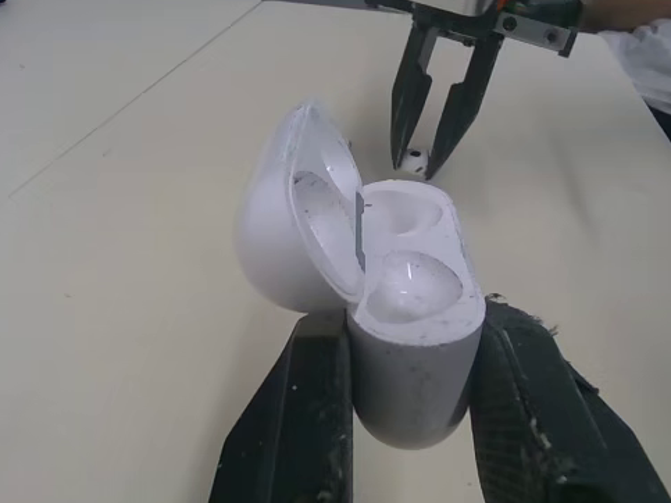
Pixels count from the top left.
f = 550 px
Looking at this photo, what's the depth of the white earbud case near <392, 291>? 82 mm
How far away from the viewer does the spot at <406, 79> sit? 287 mm
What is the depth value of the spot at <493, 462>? 72 mm
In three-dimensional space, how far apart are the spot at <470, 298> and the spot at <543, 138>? 332 mm
